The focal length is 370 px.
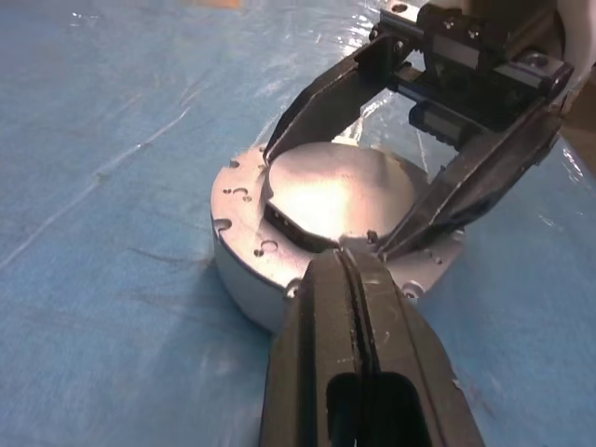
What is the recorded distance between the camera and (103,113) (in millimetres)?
238

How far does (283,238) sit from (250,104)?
0.18 meters

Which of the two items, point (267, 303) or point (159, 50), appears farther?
point (159, 50)

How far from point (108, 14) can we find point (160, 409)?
44.3 cm

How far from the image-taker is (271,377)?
6.2 cm

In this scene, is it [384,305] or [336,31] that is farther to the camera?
[336,31]

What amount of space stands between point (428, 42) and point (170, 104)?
7.24 inches

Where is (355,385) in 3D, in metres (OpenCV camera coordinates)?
(0.009, 0.026, 0.061)

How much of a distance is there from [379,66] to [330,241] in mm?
88

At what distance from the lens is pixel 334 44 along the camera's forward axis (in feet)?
1.34

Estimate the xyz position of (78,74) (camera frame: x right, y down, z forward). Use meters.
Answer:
(-0.169, -0.117, 0.276)

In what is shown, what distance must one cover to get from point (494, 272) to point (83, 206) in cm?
19.5

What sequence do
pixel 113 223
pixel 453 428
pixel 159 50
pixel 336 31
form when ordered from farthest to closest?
1. pixel 336 31
2. pixel 159 50
3. pixel 113 223
4. pixel 453 428

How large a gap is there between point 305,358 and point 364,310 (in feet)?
0.05

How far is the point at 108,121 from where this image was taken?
0.758 feet

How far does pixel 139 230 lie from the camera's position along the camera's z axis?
16.4 centimetres

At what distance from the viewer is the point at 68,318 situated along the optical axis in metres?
0.13

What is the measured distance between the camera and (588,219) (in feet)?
0.68

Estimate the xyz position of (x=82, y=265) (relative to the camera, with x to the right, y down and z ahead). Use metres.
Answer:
(-0.087, 0.016, 0.146)

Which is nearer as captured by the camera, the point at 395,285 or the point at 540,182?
the point at 395,285

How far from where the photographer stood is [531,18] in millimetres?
120

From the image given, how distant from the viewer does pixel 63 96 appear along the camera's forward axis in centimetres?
24.9

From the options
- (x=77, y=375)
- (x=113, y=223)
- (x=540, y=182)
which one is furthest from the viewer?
(x=540, y=182)
